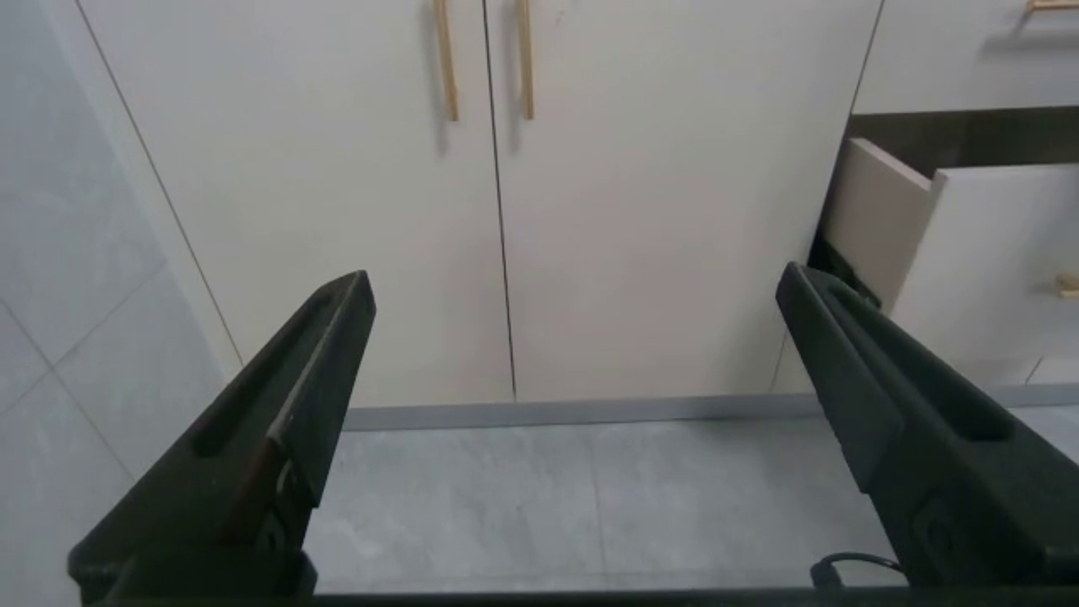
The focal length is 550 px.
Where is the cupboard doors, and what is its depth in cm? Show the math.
Position in the image: (676, 186)
Edge pixels: (503, 199), (820, 199)
Apparent span = 820 − 503 = 317 px
True span ≈ 40.4 cm
Distance from the camera = focal length × true span ÷ apparent span = 550 × 40.4 ÷ 317 = 70.1 cm
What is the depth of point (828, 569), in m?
0.791
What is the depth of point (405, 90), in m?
0.600
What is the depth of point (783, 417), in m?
1.011
